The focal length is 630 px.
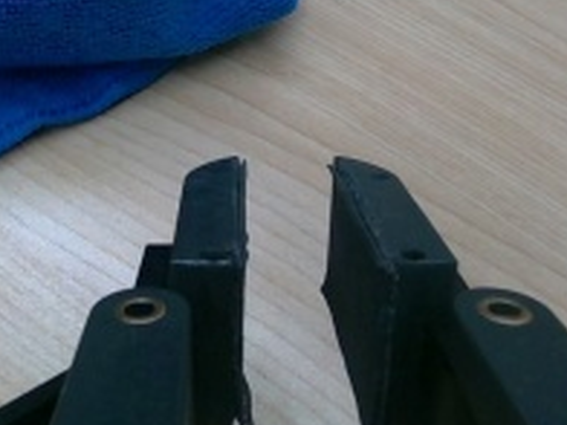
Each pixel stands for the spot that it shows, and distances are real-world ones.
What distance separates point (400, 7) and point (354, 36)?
25 mm

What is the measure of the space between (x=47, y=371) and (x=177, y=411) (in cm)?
9.2

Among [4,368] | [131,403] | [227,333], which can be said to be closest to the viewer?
[131,403]

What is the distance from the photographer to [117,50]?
16.8 cm

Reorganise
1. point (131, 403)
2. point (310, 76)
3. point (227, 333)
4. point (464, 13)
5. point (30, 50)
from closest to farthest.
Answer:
1. point (131, 403)
2. point (227, 333)
3. point (30, 50)
4. point (310, 76)
5. point (464, 13)

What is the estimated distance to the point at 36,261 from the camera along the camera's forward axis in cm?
14.8

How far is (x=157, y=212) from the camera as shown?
16.0 cm

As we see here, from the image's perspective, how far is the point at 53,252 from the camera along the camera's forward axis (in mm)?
150

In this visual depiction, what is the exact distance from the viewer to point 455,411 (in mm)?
73

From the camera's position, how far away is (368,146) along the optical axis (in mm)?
183

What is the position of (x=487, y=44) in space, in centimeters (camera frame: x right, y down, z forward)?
(6.9, -5.7, 21.5)

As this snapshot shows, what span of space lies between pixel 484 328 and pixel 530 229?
0.386 feet

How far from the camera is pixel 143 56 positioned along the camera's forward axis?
0.175 metres

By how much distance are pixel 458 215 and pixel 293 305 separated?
0.054 metres

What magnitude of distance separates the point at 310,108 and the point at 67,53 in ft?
0.234

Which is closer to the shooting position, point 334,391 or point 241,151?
point 334,391

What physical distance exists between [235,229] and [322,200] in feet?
0.296

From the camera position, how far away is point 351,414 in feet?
0.468

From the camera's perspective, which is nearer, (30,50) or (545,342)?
(545,342)

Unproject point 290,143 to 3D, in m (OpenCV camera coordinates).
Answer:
(0.002, -0.020, 0.179)

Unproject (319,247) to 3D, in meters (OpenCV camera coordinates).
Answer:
(0.009, 0.009, 0.163)

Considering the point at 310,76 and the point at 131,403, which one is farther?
the point at 310,76

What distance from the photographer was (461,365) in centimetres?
6.8
